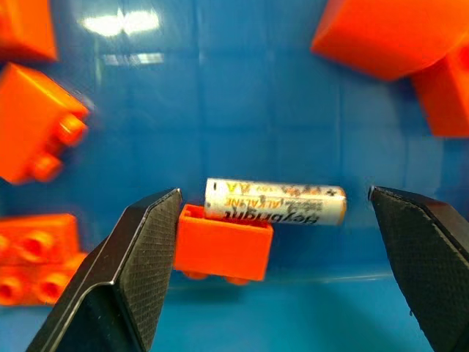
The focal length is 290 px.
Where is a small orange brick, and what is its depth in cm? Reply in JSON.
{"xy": [223, 246], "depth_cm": 9.6}
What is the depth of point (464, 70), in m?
0.089
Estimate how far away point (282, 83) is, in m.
0.105
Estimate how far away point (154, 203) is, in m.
0.082
